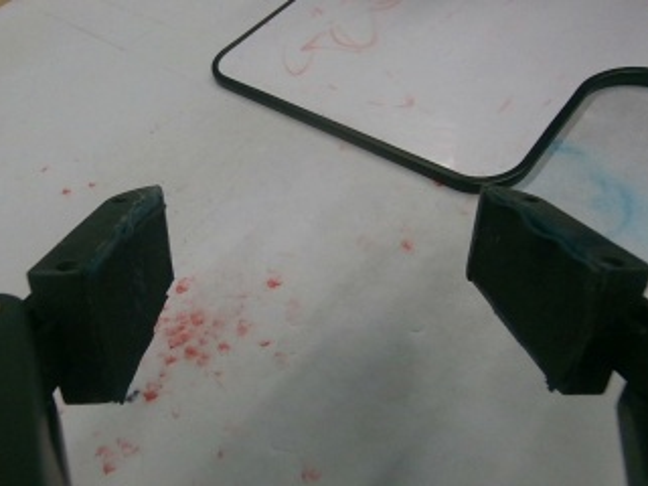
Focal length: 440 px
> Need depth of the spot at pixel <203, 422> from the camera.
4.8 inches
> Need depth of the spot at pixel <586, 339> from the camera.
3.0 inches
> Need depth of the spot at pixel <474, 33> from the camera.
8.0 inches
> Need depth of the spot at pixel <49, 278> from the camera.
2.7 inches
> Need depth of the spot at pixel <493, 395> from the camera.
4.6 inches
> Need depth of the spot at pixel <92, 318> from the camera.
2.8 inches
